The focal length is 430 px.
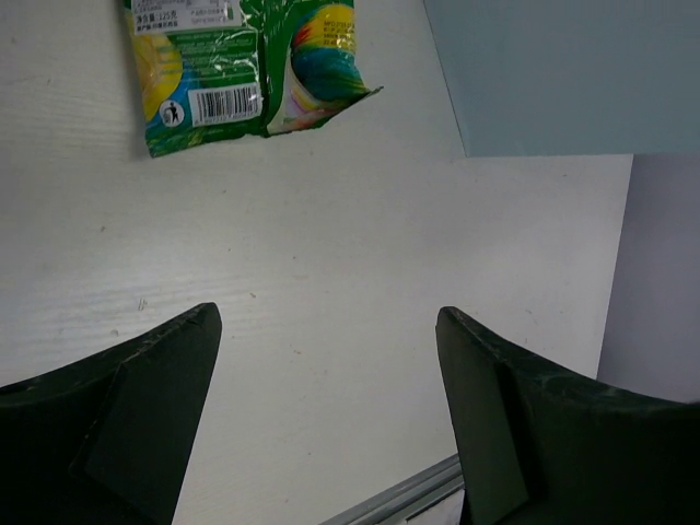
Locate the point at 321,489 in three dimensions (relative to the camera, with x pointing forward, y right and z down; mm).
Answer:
(341, -17, 178)

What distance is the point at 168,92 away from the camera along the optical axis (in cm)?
19.9

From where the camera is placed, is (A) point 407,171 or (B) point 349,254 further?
(A) point 407,171

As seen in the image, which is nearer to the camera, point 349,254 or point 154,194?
point 154,194

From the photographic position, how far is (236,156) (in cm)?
25.1

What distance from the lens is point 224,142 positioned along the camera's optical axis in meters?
0.245

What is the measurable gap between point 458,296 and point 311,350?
166 mm

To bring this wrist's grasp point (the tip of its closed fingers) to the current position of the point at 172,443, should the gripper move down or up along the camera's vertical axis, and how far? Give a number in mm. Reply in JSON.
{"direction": "down", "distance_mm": 29}

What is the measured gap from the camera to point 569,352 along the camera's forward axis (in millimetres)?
580

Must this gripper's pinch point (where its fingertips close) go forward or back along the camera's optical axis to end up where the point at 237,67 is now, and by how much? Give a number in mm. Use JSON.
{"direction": "forward", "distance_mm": 55}

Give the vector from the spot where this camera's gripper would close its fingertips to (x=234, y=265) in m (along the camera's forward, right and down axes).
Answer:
(0.113, -0.060, -0.018)

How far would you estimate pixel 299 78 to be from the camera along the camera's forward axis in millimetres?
225

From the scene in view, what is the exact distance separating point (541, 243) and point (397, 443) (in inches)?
10.73

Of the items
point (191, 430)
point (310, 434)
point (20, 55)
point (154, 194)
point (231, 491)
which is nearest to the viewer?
point (191, 430)

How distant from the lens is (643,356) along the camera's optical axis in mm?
655

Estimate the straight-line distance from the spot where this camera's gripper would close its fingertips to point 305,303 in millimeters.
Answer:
152

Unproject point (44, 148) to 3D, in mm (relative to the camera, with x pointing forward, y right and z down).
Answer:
(195, -137, -54)

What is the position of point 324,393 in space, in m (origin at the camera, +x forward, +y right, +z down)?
(0.325, -0.013, 0.096)

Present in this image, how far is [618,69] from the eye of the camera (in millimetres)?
250

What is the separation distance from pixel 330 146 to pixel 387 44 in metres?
0.087

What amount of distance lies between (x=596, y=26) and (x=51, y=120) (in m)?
0.292

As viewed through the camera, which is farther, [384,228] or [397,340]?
[397,340]

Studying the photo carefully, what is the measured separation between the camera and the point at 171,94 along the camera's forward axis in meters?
0.199

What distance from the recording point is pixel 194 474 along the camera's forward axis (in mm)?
271

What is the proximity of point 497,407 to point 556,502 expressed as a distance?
23 mm

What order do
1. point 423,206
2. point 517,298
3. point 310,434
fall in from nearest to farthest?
point 310,434, point 423,206, point 517,298

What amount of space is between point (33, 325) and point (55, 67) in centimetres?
12.0
